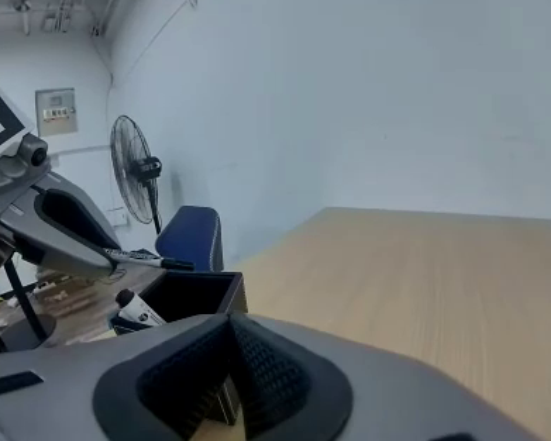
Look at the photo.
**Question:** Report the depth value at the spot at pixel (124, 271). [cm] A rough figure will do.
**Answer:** Around 195 cm.

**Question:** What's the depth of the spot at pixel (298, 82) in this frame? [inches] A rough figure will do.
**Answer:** Around 30 in.

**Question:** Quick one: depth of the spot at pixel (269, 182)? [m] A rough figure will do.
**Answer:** Around 0.99 m.

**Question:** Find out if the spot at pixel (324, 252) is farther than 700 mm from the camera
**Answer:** No.

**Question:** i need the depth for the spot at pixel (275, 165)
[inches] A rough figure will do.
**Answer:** Around 37 in.

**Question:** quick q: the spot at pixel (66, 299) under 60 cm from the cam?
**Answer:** No.

